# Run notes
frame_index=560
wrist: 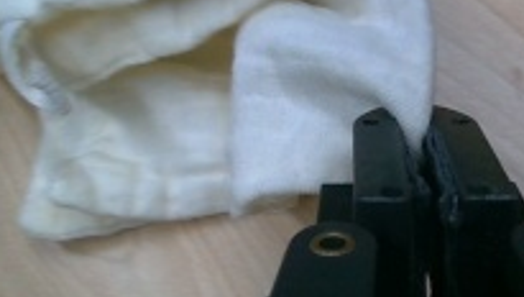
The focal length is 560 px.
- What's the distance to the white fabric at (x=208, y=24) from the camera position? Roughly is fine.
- I'd say 13 cm.
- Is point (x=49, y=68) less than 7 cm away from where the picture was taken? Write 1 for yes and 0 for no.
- 0
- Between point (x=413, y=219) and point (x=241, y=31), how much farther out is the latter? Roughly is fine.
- Point (x=241, y=31) sits 5 cm further back.
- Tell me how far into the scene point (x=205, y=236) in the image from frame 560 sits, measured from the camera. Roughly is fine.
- 14 cm from the camera.
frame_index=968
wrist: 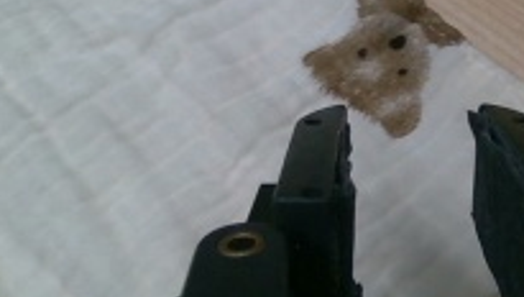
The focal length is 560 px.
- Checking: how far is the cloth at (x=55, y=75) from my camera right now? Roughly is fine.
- Approximately 18 cm.
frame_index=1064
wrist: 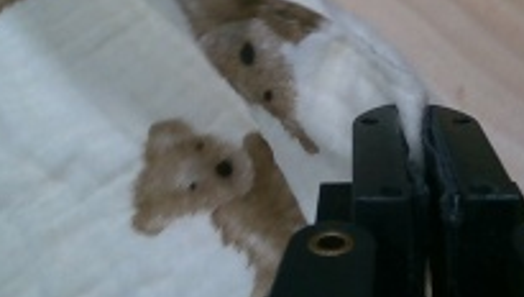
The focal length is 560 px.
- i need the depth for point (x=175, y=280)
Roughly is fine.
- Close to 15 cm.
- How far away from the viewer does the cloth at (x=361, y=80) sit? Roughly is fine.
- Maybe 16 cm.
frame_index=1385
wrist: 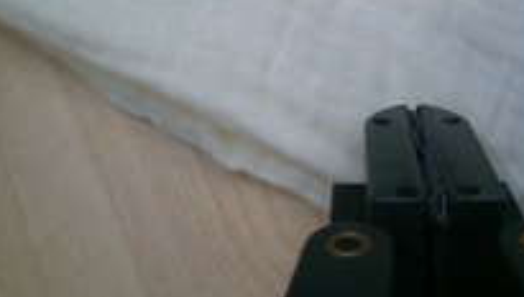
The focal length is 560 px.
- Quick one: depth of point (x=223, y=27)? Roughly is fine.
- Close to 14 cm.
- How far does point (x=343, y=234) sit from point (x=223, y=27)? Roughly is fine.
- Estimated: 8 cm.
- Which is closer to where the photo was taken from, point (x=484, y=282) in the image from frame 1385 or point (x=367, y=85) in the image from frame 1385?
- Point (x=484, y=282) in the image from frame 1385.
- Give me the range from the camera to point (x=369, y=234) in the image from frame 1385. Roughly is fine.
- I'd estimate 7 cm.
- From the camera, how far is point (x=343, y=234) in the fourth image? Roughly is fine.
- Looks like 7 cm.
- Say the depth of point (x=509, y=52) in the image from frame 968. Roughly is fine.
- 15 cm from the camera.
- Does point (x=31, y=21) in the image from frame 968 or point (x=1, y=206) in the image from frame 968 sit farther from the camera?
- It's point (x=31, y=21) in the image from frame 968.
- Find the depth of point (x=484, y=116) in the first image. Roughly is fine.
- Close to 13 cm.
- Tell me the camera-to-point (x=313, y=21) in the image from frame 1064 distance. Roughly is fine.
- Roughly 17 cm from the viewpoint.
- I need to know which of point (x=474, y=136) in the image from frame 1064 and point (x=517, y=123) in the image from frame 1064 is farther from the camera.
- Point (x=517, y=123) in the image from frame 1064 is further.
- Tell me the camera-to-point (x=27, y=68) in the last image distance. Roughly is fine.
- About 15 cm.
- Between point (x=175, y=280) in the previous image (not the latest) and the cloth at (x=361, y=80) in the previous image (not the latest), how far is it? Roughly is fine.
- My estimate is 7 cm.
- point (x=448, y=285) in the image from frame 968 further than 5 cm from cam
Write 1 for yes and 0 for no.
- 1
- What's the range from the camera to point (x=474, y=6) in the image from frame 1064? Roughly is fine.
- About 17 cm.
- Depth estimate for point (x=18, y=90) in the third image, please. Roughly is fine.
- The camera is 19 cm from point (x=18, y=90) in the third image.
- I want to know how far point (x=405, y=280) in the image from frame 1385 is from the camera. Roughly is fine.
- Point (x=405, y=280) in the image from frame 1385 sits about 7 cm away.
